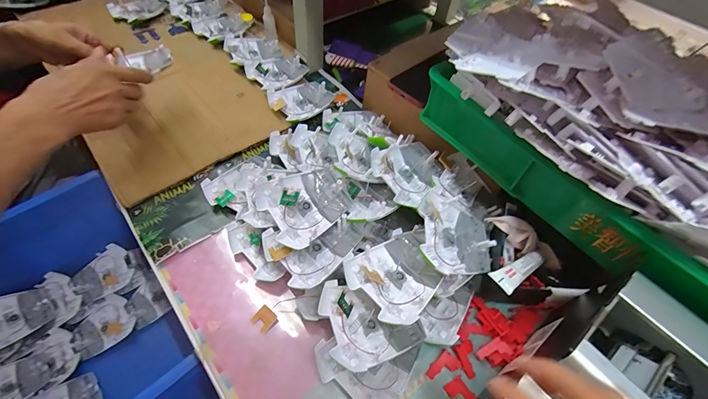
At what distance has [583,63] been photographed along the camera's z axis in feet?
1.01

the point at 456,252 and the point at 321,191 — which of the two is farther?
the point at 321,191

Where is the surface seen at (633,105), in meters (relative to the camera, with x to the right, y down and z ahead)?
(0.236, -0.079, 0.276)

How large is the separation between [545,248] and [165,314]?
2.309 ft

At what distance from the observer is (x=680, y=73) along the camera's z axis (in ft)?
0.92

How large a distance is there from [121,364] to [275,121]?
1.793 ft

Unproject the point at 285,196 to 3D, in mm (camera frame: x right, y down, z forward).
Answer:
(-88, -4, 421)

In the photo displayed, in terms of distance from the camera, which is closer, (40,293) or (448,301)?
(448,301)

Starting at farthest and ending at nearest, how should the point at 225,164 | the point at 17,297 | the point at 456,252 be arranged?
the point at 17,297
the point at 225,164
the point at 456,252

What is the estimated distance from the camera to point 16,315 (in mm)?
604

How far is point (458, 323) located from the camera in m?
0.39

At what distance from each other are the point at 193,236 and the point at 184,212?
0.143 feet

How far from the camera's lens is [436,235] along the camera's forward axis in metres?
0.37

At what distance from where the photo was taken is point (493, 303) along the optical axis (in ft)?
1.39

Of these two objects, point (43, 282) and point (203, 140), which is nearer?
point (203, 140)

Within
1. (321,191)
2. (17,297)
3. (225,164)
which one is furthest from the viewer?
(17,297)

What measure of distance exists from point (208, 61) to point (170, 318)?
534 millimetres

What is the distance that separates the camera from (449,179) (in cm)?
47.0

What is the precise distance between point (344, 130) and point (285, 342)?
29.7 centimetres

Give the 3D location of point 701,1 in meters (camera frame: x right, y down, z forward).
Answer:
(0.973, -0.553, 0.916)

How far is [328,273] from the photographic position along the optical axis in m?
0.38

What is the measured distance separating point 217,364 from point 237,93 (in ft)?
1.53

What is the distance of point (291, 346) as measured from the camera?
38.3 centimetres
